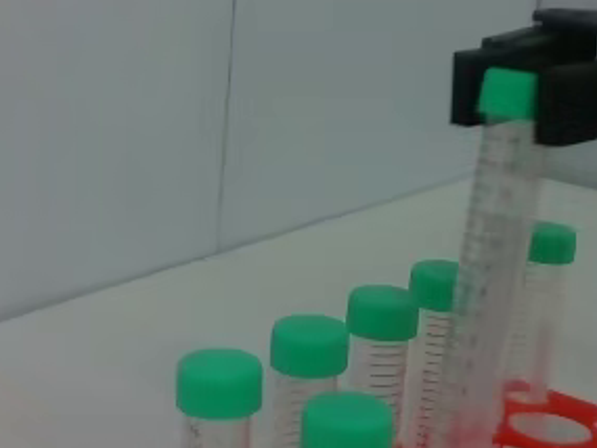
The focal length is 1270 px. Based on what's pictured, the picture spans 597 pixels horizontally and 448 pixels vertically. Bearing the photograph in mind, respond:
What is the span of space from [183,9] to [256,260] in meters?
0.16

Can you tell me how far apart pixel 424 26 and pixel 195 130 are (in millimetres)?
232

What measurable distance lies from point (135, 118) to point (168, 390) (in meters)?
0.17

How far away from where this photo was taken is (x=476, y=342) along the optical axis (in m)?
0.36

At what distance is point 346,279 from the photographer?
73.8cm

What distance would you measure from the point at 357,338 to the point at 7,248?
311 millimetres

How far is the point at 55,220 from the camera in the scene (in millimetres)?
651

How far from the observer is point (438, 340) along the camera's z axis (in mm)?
395

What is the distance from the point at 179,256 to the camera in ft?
2.41

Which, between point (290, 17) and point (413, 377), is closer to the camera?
point (413, 377)

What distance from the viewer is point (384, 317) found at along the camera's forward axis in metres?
0.36

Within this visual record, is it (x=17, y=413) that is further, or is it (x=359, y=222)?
(x=359, y=222)

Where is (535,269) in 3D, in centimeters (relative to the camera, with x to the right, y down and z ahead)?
(8.2, 1.6, 44.2)

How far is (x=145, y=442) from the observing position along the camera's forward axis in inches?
20.55

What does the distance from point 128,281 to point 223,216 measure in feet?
0.27

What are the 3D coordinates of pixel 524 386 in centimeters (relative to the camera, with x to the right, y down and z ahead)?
(7.9, 5.7, 44.8)

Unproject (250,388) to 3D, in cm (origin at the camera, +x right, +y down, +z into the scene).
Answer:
(-1.1, 3.9, 30.5)

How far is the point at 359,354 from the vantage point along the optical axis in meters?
0.36

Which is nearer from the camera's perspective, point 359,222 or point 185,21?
point 185,21

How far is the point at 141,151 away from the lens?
68.7 centimetres

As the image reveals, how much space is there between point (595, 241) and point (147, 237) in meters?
0.32

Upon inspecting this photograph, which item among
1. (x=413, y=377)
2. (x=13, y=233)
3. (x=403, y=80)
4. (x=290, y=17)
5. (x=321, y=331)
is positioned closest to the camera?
(x=321, y=331)

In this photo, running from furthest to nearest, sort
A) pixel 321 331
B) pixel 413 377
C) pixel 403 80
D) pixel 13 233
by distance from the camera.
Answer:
pixel 403 80 > pixel 13 233 > pixel 413 377 > pixel 321 331
